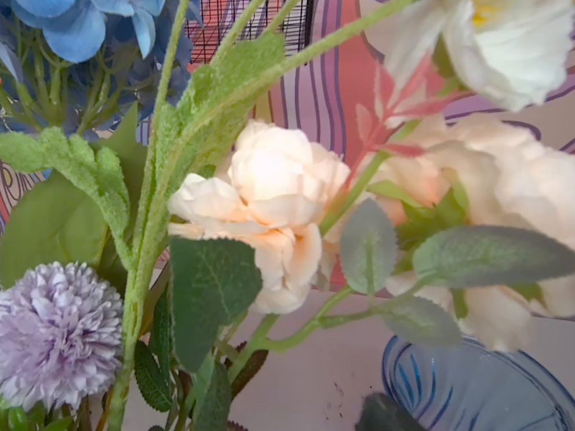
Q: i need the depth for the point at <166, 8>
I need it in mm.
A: 168 millimeters
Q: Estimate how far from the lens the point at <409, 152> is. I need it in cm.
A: 13.7 centimeters
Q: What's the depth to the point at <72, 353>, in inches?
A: 5.5 inches
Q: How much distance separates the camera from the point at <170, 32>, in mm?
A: 173 millimeters
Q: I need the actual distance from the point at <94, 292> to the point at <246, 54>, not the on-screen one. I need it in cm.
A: 10.9 centimeters
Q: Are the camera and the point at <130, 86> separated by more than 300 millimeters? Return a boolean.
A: False
